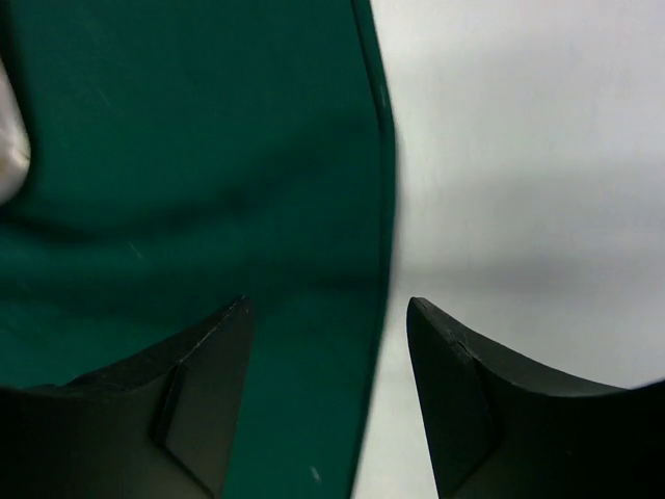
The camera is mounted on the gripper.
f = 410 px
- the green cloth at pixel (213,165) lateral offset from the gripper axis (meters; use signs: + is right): -0.065
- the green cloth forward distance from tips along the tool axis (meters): 0.107
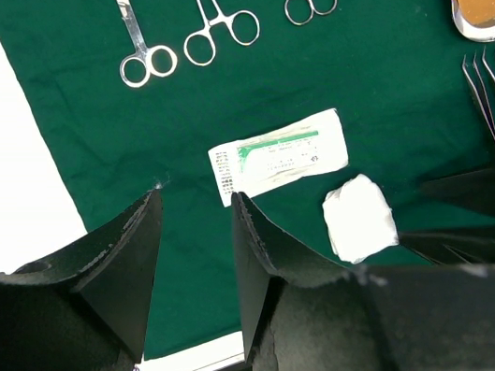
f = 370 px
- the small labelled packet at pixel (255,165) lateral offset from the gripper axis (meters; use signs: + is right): 0.047
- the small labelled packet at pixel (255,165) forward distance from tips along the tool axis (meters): 0.134
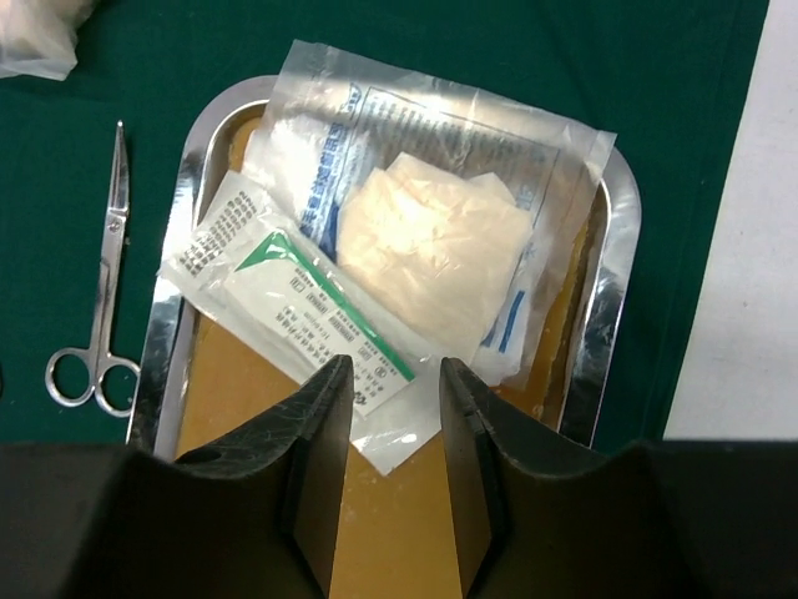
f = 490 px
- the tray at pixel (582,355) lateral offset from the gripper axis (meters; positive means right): 0.075
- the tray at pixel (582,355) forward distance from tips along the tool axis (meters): 0.023
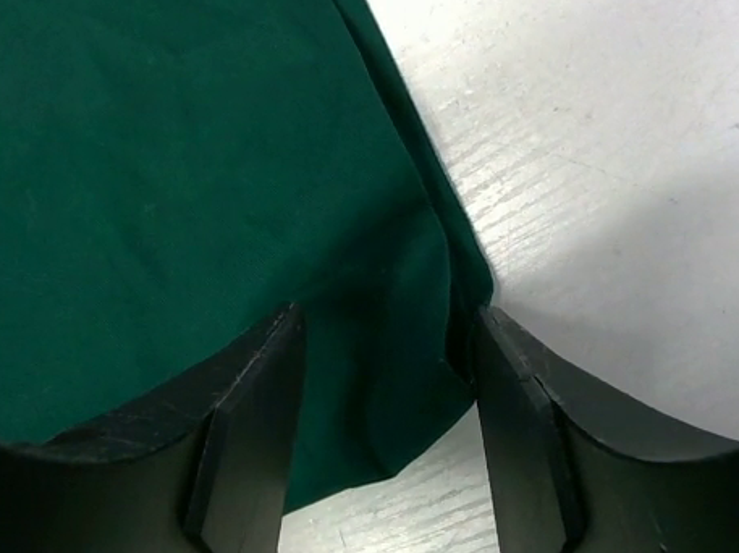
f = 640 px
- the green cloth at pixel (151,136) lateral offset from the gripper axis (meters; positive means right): -0.068
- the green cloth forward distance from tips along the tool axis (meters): 0.061
